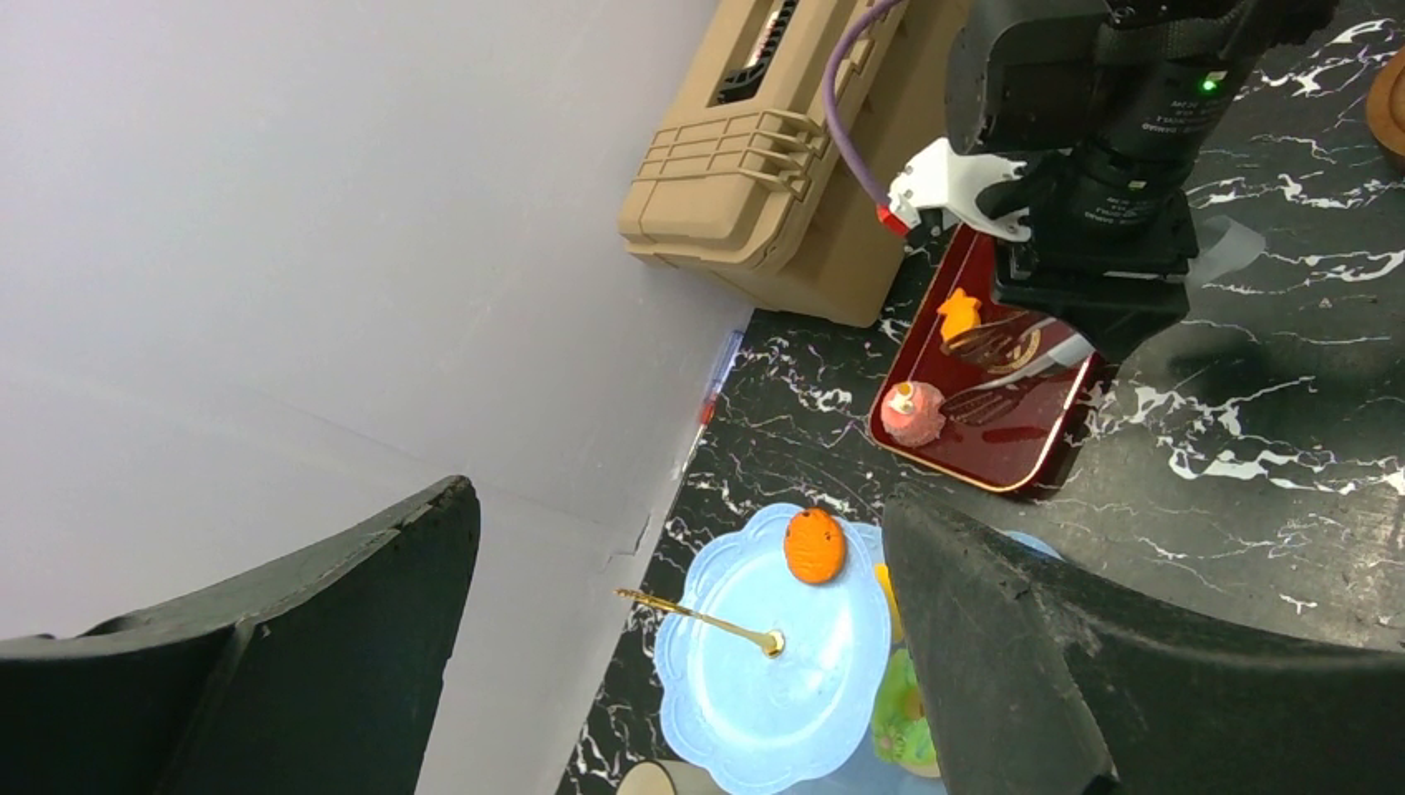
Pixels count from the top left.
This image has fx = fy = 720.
deeper object, the pink donut seen at (x=910, y=413) vs the green donut seen at (x=905, y=746):
The pink donut.
the pink donut seen at (x=910, y=413) - width:
2.0 in.
